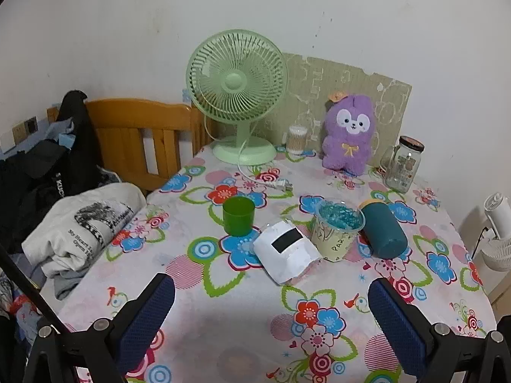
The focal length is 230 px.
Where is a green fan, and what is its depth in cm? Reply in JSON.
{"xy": [236, 72], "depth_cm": 40.7}
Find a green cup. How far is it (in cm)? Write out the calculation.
Pixel: (239, 208)
Opposite edges: (238, 196), (238, 236)
Span in the image = 236 - 196 = 40 px
Physical span: about 6.8 cm
Depth = focal length * physical span / span in the image = 230 * 6.8 / 40 = 39.1 cm
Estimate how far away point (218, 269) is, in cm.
32.1
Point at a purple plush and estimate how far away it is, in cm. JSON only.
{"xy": [350, 119], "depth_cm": 55.3}
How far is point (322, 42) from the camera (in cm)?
50.8
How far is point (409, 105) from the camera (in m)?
0.55
